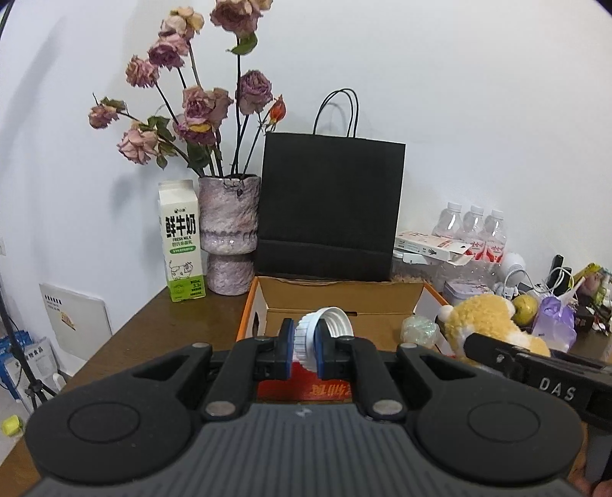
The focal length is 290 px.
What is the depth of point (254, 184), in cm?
51.8
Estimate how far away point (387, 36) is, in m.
0.47
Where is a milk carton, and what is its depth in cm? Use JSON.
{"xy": [179, 214], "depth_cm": 48.1}
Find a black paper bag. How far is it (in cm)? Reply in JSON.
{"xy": [330, 192], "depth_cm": 49.3}
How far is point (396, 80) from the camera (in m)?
0.51
